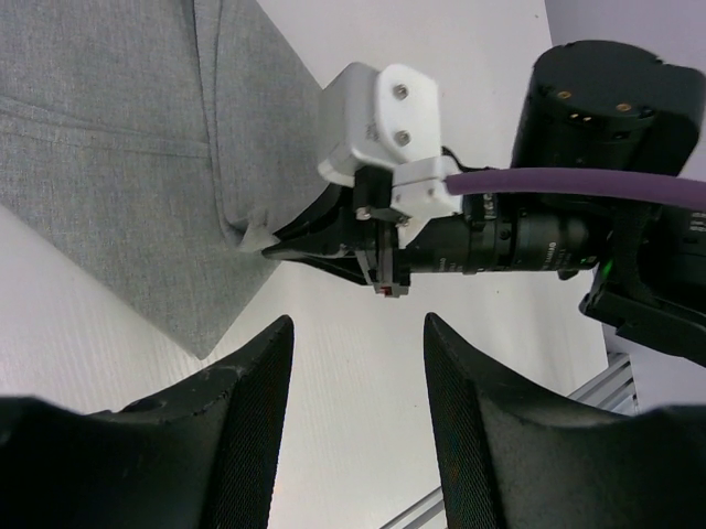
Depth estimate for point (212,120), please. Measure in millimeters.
roughly 337 mm

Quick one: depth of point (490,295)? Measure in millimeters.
roughly 526 mm

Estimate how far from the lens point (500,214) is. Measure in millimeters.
roughly 230 mm

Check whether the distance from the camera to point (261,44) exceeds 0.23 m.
yes

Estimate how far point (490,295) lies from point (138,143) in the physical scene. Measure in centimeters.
roughly 40.5 cm

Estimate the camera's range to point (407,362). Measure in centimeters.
roughly 43.8 cm

